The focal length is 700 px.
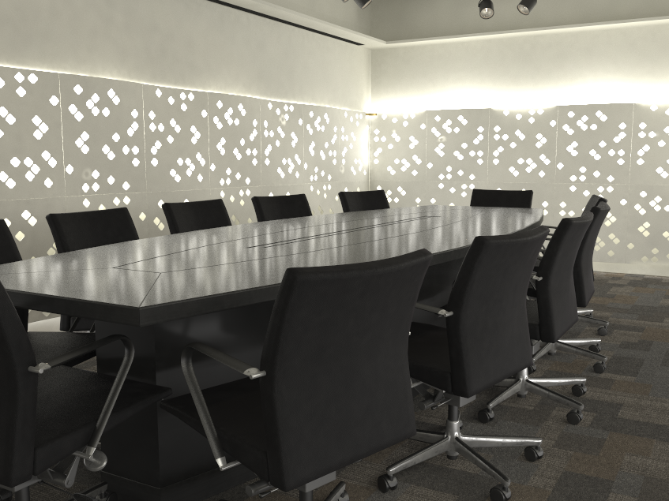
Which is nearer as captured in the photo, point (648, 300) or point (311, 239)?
point (311, 239)

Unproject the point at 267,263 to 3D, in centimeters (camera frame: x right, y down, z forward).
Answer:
(-19, 4, 204)

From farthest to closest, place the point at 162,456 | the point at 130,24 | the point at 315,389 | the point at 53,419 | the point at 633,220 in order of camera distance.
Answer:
the point at 633,220, the point at 130,24, the point at 162,456, the point at 53,419, the point at 315,389

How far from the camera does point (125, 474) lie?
1942 mm

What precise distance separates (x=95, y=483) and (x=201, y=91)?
3156 millimetres

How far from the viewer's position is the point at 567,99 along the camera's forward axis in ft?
19.6

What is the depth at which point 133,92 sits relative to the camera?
4.17 m

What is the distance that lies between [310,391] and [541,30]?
520cm

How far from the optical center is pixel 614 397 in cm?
282

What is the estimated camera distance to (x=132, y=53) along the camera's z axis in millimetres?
4232

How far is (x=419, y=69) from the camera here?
6.64 meters

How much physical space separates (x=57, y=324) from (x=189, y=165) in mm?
1346

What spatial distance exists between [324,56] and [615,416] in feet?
14.3

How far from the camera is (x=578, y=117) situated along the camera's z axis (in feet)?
19.1

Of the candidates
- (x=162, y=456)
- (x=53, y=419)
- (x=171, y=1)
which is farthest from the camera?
(x=171, y=1)

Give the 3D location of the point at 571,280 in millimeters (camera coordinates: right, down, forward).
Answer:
(908, 115, 2670)

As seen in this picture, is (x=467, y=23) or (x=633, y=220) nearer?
(x=633, y=220)

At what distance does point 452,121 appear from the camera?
251 inches

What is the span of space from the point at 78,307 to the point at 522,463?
4.75 feet

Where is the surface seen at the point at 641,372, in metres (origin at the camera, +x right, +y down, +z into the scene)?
(1.39, 0.55, 3.15)

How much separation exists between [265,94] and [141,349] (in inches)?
152

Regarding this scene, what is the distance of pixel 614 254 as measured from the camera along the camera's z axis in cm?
579

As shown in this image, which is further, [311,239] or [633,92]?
[633,92]
